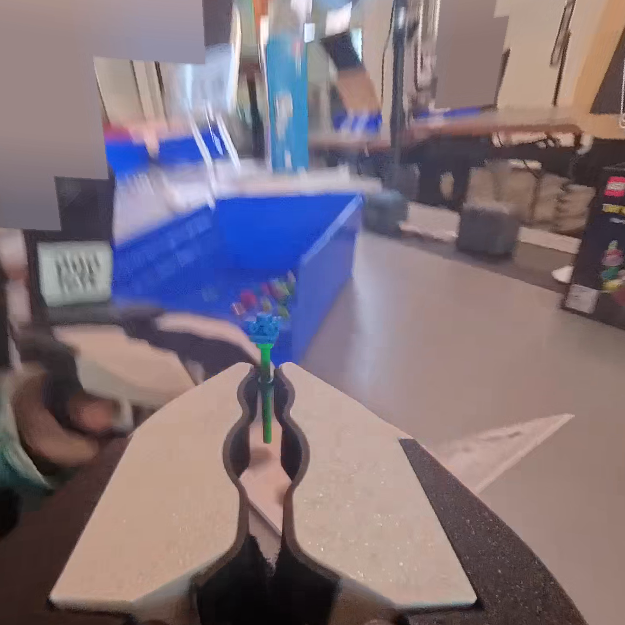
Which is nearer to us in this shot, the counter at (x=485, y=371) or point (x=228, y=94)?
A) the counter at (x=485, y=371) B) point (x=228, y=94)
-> A
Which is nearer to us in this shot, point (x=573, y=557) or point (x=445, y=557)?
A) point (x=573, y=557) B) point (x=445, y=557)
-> B
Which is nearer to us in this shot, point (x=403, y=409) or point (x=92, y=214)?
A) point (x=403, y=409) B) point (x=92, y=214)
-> B
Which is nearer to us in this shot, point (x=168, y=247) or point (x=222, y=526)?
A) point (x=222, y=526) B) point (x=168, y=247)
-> A
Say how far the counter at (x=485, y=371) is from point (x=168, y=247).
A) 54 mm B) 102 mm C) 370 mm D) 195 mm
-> C
